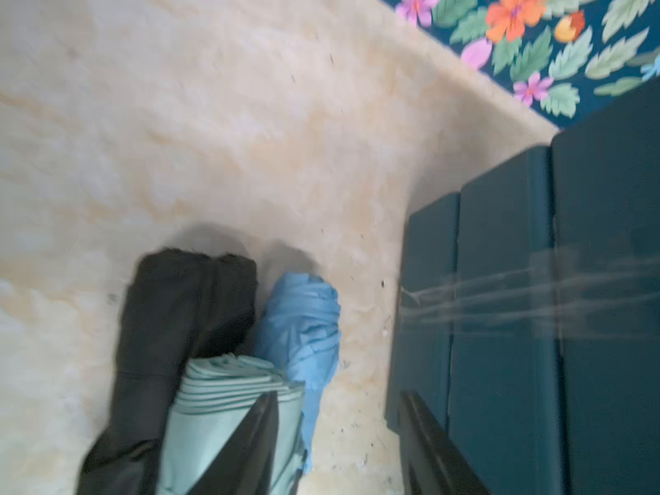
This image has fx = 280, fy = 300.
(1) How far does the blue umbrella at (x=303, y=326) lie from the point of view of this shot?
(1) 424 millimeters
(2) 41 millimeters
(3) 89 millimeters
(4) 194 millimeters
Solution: (4) 194 millimeters
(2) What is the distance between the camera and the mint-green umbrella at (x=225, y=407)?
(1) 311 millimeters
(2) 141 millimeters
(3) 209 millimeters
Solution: (2) 141 millimeters
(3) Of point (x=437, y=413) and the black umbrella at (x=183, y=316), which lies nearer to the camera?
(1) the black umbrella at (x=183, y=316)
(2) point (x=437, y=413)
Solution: (1) the black umbrella at (x=183, y=316)
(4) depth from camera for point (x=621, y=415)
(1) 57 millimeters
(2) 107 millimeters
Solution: (2) 107 millimeters
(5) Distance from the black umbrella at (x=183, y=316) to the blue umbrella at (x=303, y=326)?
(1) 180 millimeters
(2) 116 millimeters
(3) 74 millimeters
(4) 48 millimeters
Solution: (3) 74 millimeters
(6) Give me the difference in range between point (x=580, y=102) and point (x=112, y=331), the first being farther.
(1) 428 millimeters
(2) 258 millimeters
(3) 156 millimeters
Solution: (2) 258 millimeters
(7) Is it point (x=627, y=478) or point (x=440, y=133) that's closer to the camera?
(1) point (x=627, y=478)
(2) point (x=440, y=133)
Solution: (1) point (x=627, y=478)
